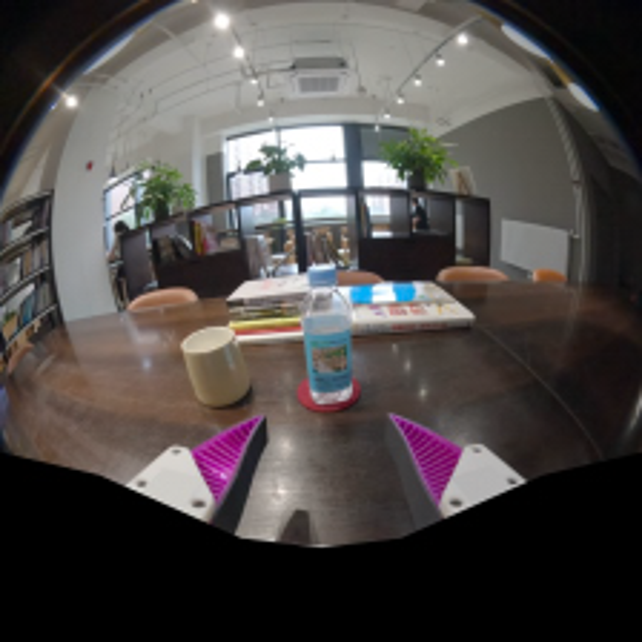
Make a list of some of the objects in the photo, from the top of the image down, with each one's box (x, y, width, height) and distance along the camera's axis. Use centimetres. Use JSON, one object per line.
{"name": "green potted plant", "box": [381, 129, 75, 60], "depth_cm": 144.7}
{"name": "green potted plant", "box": [244, 143, 63, 49], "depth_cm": 151.4}
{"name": "green potted plant", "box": [120, 160, 75, 66], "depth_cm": 141.0}
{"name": "plastic water bottle", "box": [301, 264, 52, 140], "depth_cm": 27.1}
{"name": "orange chair", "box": [436, 267, 74, 17], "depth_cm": 89.4}
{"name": "orange chair", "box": [338, 269, 46, 18], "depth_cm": 91.5}
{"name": "book", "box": [226, 275, 84, 32], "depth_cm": 57.8}
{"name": "book", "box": [338, 281, 118, 23], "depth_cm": 64.4}
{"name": "orange chair", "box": [126, 287, 72, 25], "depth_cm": 90.6}
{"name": "book", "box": [353, 301, 123, 34], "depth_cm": 50.0}
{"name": "book", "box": [229, 304, 72, 17], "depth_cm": 52.8}
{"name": "beige ceramic cup", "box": [181, 327, 68, 80], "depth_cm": 30.8}
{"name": "red round coaster", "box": [298, 378, 63, 35], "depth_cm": 33.3}

